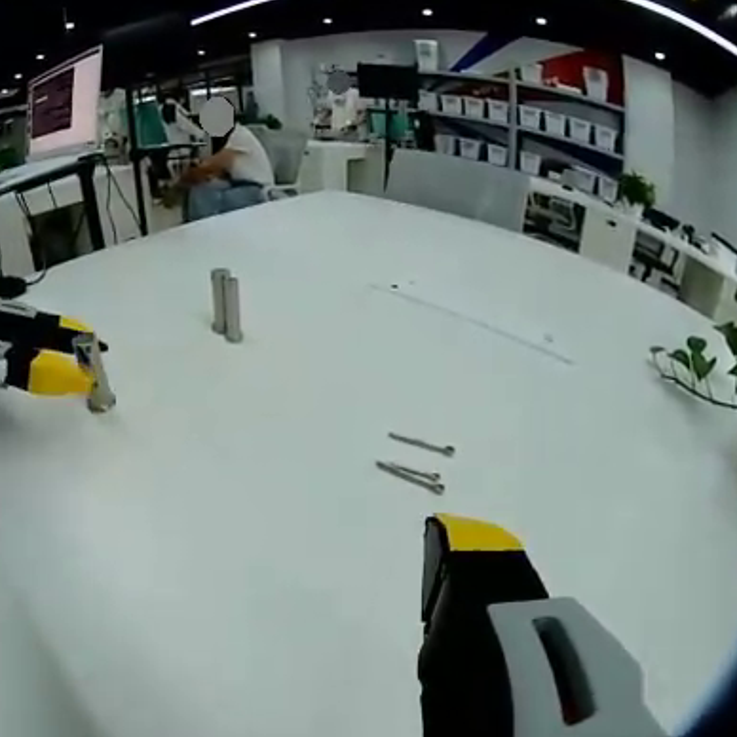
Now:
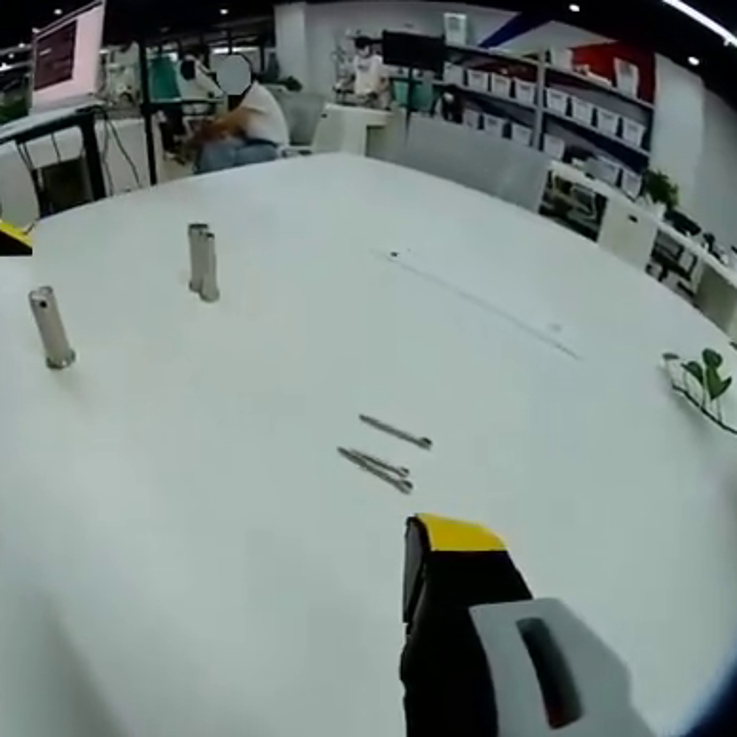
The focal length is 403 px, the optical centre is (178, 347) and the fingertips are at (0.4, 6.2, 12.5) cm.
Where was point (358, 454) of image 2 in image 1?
[392, 466]
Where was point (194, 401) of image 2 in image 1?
[236, 434]
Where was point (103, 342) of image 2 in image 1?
[139, 386]
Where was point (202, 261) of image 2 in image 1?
[225, 304]
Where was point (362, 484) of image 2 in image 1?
[398, 491]
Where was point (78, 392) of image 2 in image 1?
[125, 433]
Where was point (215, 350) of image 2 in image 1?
[248, 386]
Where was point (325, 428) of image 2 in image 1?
[353, 448]
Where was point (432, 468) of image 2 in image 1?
[458, 472]
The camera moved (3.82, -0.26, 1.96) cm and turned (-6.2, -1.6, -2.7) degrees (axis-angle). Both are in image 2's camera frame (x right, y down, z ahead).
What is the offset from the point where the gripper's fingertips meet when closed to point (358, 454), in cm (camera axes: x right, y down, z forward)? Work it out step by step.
In image 1: (392, 466)
Lens distortion: too large to triangulate
Depth by eye ≈ 21.6 cm
Right of the camera ≈ 10.6 cm
Down from the camera ≈ 6.3 cm
From the fingertips = (right, down, depth) - fingertips = (10.6, 6.3, 21.6) - (0.4, 6.2, 12.5) = (10.2, 0.1, 9.1) cm
Is that point where the fingertips would close? no
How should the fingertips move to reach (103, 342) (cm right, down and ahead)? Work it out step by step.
In image 1: (139, 386)
Lens distortion: small
Corrected for the turn = (139, 386) rotated by (6.2, 1.6, 2.7) degrees = (150, 341)
Shift in x = 150 - 103 = 47 px
Pixels from centre = 150 - 178 = -28 px
Depth = (focal length × move right - pixels from centre × move ahead) / shift = (403 × 3.82 - (-28) × 1.96) / 47 = (1539.46 - (-54.88)) / 47 = 1594.34 / 47 = 33.9 cm
Right of the camera = (x - centre x) × depth / focal length = (103 - 178) × 33.9 / 403 = -6.3 cm
Down from the camera = (y - centre y) × depth / focal length = (342 - 347) × 33.9 / 403 = -0.4 cm
From the fingertips = (right, down, depth) - fingertips = (-6.3, -0.4, 33.9) - (0.4, 6.2, 12.5) = (-6.7, -6.6, 21.4) cm
Is that point where the fingertips would close? no
